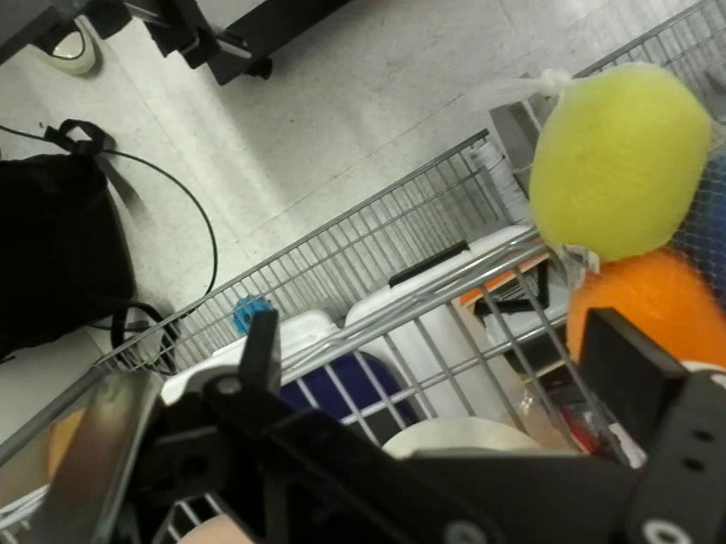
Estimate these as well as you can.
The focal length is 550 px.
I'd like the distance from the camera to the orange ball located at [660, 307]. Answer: 9.5 in or so.
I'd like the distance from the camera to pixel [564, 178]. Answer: 9.5 in or so.
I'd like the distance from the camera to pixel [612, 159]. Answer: 9.0 in or so.
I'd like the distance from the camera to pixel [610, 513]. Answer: 3.0 in or so.
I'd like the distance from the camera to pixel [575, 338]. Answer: 10.6 in or so.
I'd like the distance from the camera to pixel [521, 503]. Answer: 3.3 in or so.
